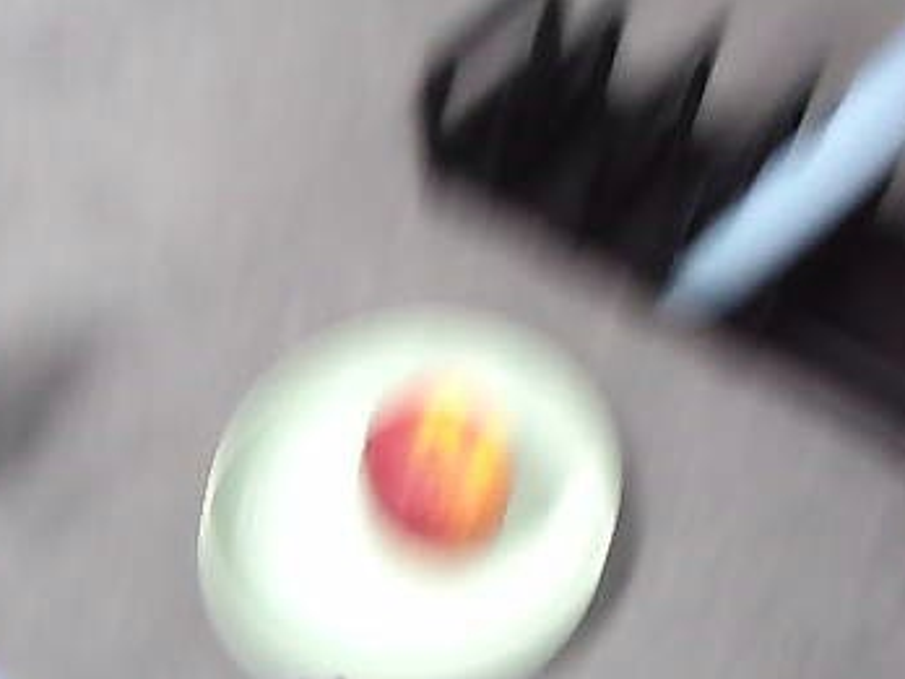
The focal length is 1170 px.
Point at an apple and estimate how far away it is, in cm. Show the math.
Position in the image: (443, 459)
Edge pixels: (438, 381), (438, 550)
Span in the image = 550 - 381 = 169 px
Real span: about 7.8 cm
Depth = focal length * real span / span in the image = 1170 * 7.8 / 169 = 54.0 cm
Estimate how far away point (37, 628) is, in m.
0.584
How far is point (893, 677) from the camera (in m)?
0.506
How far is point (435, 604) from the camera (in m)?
0.555
